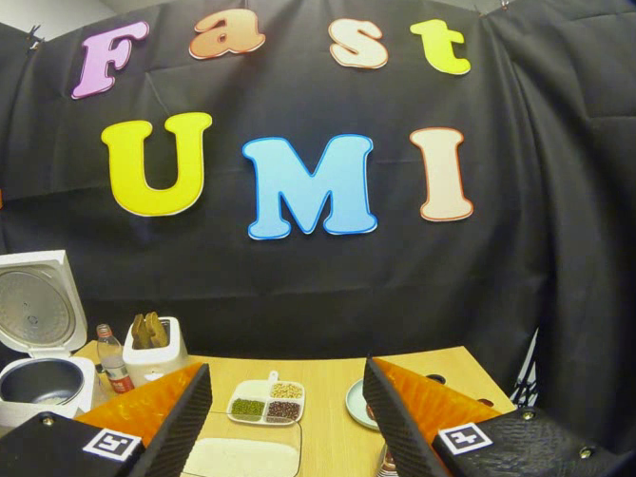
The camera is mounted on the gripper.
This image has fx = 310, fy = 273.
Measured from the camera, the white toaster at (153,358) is 46 cm away.
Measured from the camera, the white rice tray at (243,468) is 36 cm away.
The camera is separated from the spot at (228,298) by 78 cm.
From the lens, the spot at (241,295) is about 78 cm away.
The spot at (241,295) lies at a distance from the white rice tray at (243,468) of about 51 cm.
